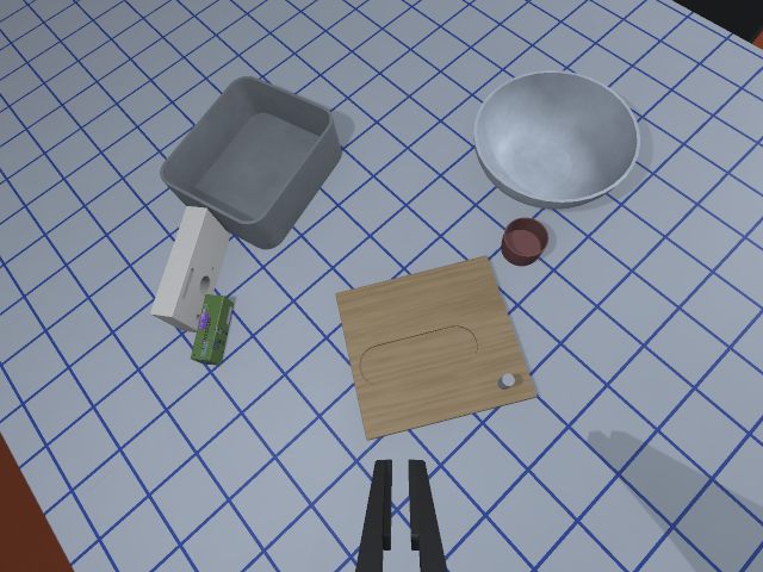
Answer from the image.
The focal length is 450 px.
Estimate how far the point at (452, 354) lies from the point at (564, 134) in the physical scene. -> 11 inches
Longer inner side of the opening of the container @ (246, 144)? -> 6 inches
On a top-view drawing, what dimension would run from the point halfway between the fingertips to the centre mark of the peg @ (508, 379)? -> 4 inches
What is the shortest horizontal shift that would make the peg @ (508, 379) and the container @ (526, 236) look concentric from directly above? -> 6 inches
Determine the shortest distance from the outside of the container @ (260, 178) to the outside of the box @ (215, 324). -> 3 inches
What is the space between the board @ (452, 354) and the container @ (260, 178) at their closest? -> 4 inches
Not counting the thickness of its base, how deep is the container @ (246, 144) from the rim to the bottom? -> 2 inches
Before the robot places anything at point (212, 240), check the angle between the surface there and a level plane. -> 90 degrees
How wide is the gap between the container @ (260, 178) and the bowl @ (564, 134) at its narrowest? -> 6 inches
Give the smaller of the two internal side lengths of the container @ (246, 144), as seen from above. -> 5 inches
